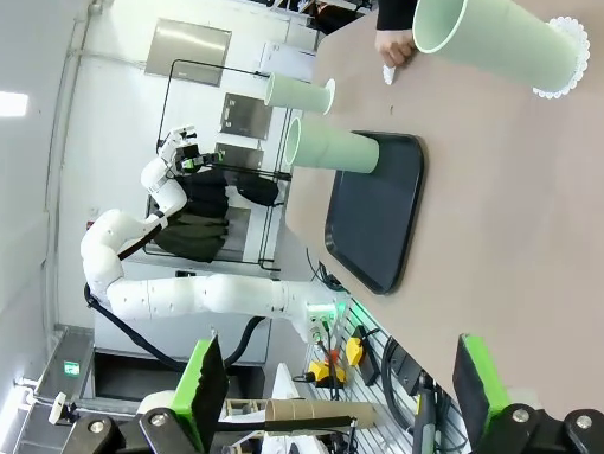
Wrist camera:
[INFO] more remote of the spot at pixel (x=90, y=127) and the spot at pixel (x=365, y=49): The spot at pixel (x=90, y=127).
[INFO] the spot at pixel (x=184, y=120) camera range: 4.3 m.
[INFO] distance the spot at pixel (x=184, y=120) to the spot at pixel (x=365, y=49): 3.8 m.
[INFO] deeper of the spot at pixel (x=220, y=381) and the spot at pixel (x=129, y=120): The spot at pixel (x=129, y=120).
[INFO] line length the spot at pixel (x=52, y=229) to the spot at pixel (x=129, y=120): 1.5 m.
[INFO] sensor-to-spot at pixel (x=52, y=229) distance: 4.2 m.
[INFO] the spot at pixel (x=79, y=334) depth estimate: 4.7 m.
